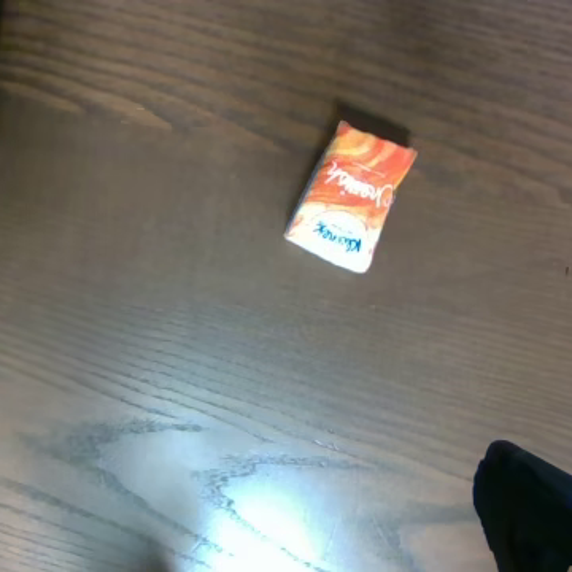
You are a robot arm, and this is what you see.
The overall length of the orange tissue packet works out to seven centimetres.
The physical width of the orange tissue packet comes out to five centimetres.
